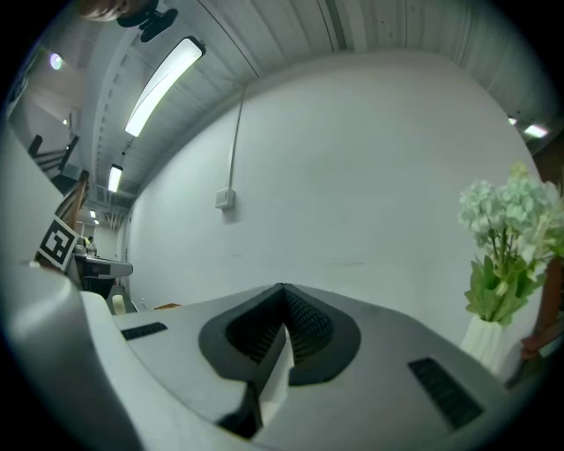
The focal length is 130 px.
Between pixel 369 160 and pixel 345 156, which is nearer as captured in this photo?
pixel 369 160

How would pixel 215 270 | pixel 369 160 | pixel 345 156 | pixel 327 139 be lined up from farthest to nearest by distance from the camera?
1. pixel 215 270
2. pixel 327 139
3. pixel 345 156
4. pixel 369 160

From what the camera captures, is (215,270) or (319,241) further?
(215,270)

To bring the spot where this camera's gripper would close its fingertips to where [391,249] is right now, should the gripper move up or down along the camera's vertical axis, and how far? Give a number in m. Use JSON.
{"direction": "down", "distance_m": 0.029}

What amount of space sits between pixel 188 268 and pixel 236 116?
43.17 inches

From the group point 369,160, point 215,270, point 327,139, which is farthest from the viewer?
point 215,270

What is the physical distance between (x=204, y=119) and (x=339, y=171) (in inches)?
60.16

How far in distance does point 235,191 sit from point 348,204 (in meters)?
0.508

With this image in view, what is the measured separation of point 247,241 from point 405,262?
573 millimetres

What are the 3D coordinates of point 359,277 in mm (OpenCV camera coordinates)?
(233, 166, 358)

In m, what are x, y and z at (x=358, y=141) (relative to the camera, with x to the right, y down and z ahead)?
(0.290, -0.317, 0.432)

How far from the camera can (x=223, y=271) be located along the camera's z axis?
1.864 ft

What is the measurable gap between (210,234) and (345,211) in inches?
25.41

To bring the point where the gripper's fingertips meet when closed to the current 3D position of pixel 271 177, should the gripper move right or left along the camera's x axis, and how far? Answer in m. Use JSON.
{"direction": "left", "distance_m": 0.043}

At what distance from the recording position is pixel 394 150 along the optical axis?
371 mm

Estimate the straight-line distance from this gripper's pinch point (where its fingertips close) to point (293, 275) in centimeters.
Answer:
36.2

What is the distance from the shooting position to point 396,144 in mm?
369

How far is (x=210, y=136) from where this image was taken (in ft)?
2.947

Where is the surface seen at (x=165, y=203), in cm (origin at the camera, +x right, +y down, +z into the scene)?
(-115.7, -19.2, 104.4)

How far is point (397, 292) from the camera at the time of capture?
0.987ft

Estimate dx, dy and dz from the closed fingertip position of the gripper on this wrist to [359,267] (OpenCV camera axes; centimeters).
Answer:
(24.1, 8.4, 25.8)

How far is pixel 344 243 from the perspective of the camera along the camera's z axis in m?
0.397

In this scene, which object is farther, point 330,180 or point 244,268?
point 244,268

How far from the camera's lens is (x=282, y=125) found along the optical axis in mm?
596

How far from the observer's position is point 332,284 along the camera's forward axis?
385 millimetres

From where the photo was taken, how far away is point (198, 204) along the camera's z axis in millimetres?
750

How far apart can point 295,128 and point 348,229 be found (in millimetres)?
523
